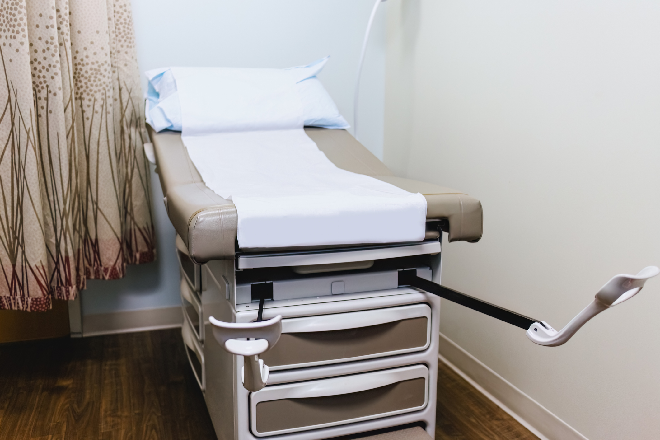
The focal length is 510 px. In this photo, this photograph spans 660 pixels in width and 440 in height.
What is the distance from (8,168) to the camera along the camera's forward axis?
1.49 metres

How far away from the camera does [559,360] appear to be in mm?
1323

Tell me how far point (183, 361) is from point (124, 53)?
1.10 m

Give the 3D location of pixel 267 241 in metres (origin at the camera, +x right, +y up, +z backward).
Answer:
(-0.11, -0.04, -0.90)

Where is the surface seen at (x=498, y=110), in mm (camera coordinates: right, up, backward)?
(498, 324, -1508)

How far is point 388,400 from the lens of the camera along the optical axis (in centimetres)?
108

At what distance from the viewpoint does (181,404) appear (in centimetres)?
152

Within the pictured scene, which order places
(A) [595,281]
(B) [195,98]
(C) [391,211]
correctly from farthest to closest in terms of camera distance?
1. (B) [195,98]
2. (A) [595,281]
3. (C) [391,211]

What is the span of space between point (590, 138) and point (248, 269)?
0.85 m

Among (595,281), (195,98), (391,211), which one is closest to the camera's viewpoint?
(391,211)

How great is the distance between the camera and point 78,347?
6.24 feet

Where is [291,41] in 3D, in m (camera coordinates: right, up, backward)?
(-0.16, 0.72, -2.06)

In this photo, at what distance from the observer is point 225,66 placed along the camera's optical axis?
2.01 m

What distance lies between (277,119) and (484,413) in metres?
1.08

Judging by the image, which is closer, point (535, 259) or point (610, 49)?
point (610, 49)

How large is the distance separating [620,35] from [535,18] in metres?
0.28

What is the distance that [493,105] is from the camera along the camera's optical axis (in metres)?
1.53

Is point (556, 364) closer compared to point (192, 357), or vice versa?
point (556, 364)

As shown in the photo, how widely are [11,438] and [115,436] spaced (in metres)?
0.26

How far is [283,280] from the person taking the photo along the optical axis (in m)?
1.01

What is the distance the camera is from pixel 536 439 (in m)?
1.37

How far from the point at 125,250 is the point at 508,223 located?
52.4 inches
